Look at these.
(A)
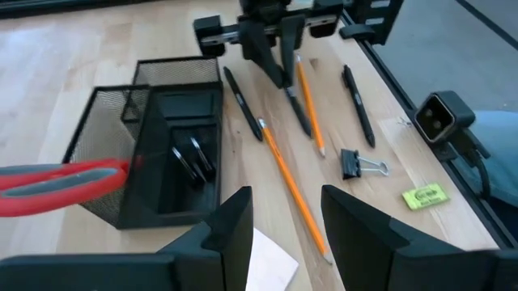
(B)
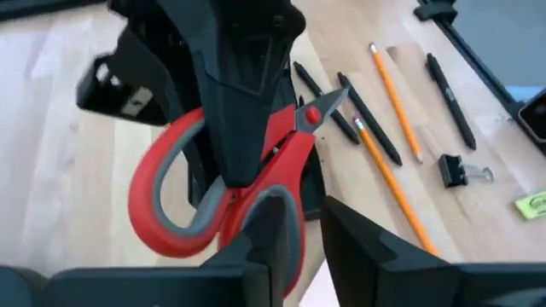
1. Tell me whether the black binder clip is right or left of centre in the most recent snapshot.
Right
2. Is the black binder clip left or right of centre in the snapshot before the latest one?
Right
